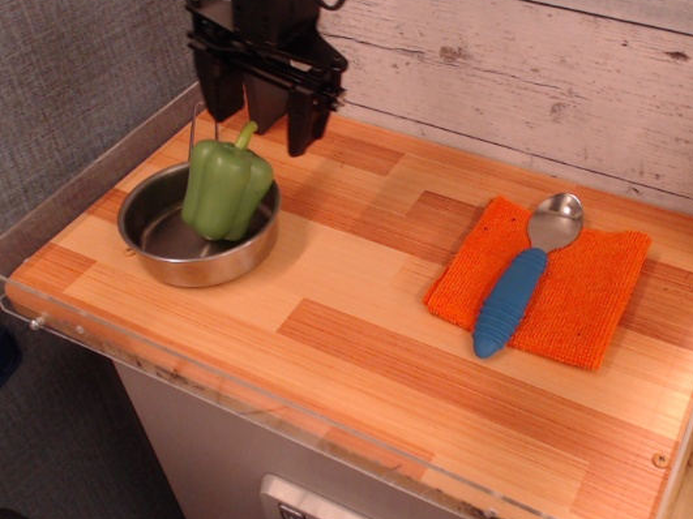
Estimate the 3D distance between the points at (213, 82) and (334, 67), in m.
0.083
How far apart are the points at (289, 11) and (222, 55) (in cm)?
5.7
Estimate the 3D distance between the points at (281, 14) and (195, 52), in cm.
6.5
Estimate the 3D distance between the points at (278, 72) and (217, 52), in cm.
3.9
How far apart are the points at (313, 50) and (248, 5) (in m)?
0.040
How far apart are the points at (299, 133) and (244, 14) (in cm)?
6.9
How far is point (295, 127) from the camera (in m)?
0.445
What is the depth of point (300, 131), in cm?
44.5
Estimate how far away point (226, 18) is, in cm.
43.5
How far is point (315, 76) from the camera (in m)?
0.428
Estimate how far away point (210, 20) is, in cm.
43.2
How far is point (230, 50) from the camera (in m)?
0.446
